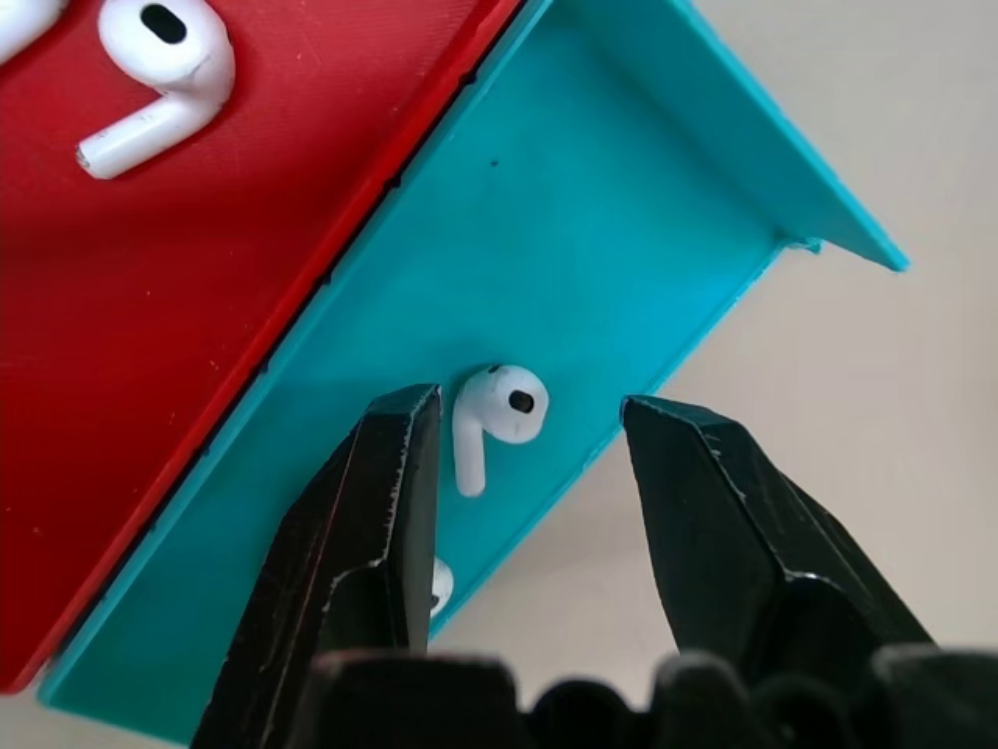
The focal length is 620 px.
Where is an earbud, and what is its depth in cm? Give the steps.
Pixel: (495, 411)
Edge pixels: (454, 457), (534, 374)
Span in pixels = sqrt((534 - 454)^2 + (457 - 374)^2) = 115 px
Actual span ≈ 2.4 cm
Depth = focal length * actual span / span in pixels = 620 * 2.4 / 115 = 12.9 cm
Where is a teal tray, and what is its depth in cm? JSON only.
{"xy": [624, 234], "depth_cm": 12.0}
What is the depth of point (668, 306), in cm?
12.8
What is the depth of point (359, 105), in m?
0.100
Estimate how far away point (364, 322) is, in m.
0.114
